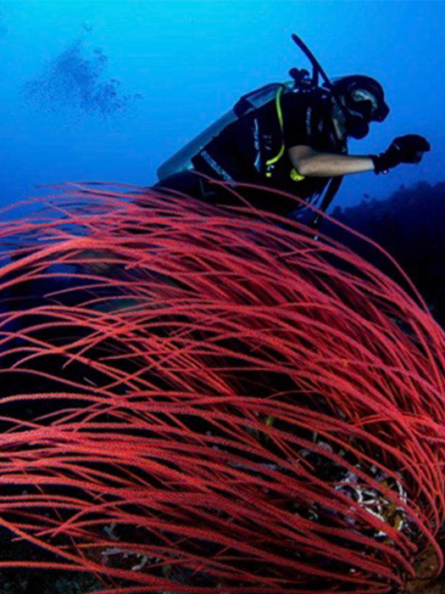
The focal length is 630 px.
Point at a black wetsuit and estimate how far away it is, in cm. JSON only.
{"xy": [262, 148], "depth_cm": 208.2}
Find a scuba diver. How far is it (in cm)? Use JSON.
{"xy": [289, 142], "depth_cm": 204.9}
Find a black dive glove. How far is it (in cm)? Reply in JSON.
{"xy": [401, 152], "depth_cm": 193.3}
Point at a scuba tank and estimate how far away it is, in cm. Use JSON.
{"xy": [255, 104], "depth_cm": 218.0}
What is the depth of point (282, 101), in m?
2.072
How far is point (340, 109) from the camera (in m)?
2.013
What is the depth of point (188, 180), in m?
2.250
